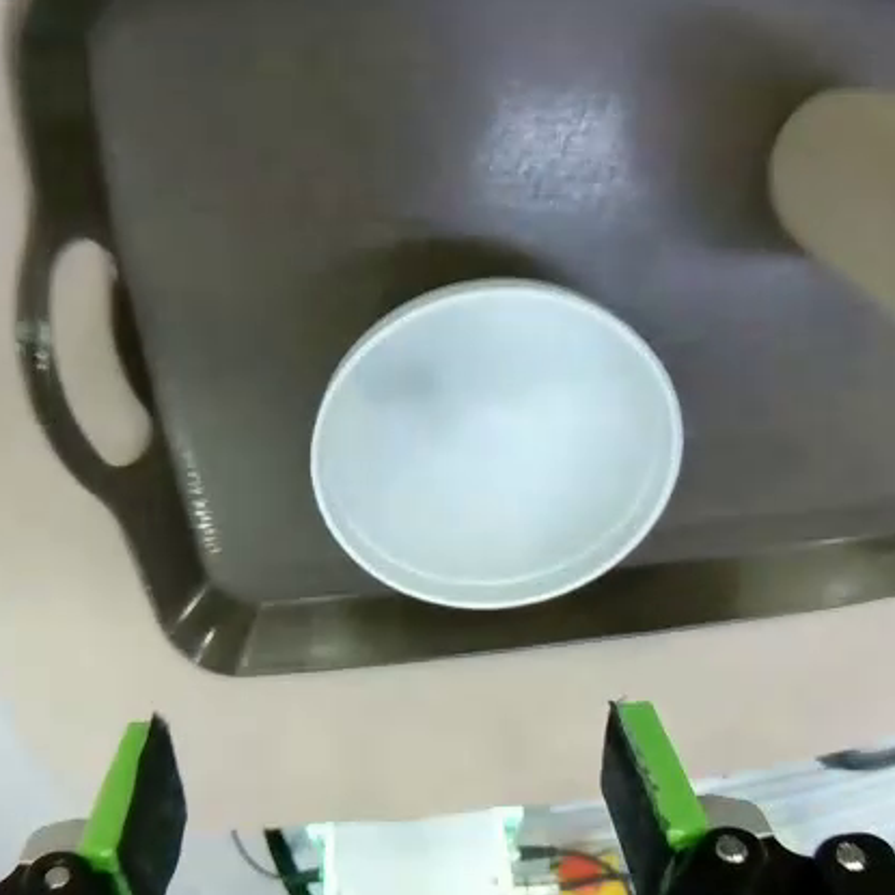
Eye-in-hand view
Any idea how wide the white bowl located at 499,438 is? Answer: About 11.3 centimetres.
